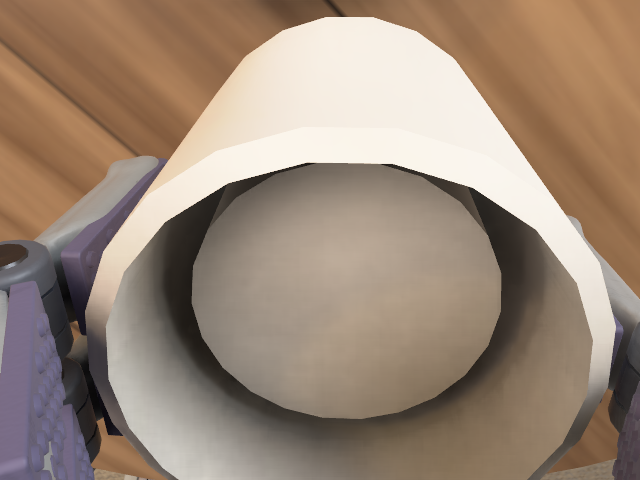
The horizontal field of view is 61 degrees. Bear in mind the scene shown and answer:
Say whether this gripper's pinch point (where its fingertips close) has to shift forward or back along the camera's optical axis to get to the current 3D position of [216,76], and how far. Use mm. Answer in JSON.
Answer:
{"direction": "forward", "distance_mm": 170}

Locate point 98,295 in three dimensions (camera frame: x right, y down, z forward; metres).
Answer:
(-0.033, 0.008, 0.082)

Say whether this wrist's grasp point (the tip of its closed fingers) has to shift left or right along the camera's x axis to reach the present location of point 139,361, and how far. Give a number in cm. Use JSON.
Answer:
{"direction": "left", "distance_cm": 3.9}

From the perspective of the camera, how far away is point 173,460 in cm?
10.1

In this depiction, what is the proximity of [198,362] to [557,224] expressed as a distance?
82mm

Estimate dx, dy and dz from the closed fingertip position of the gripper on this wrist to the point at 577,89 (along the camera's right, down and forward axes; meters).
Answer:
(0.134, -0.087, 0.165)

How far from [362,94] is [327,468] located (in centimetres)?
8.0

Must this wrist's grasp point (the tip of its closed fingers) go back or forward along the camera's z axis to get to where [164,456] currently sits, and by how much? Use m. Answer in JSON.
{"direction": "back", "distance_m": 0.033}

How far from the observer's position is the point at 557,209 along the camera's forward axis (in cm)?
7.3

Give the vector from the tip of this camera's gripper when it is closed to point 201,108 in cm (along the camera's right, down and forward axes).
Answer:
(-7.4, -8.1, 18.0)

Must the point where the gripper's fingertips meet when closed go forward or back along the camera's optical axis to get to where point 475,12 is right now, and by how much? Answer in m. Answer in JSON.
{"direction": "forward", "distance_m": 0.149}

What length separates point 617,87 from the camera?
29.6cm

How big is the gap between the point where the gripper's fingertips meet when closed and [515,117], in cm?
21.5

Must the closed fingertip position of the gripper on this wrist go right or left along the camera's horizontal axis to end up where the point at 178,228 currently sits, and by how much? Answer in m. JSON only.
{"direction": "left", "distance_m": 0.037}

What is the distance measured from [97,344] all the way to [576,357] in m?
0.077

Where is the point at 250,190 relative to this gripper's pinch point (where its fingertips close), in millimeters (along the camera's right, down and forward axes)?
(-18, -14, -37)

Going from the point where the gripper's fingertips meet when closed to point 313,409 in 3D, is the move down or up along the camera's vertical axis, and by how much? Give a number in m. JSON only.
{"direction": "down", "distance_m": 0.031}

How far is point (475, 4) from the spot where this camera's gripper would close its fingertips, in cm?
20.7

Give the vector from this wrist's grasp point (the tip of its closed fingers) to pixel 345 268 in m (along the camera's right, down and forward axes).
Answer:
(-0.001, 0.000, -0.030)

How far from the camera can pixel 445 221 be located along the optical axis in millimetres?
97
